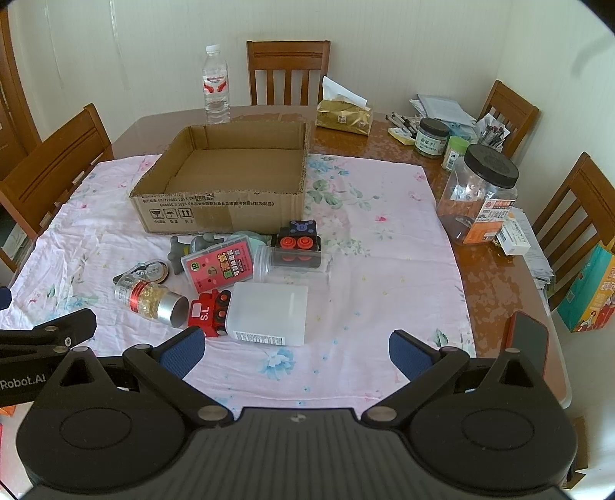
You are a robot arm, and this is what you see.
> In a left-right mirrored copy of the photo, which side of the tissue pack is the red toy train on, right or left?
right
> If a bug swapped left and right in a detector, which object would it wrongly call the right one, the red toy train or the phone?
the red toy train
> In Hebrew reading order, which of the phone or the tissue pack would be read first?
the phone
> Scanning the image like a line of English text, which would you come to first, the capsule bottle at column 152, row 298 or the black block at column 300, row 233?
the capsule bottle
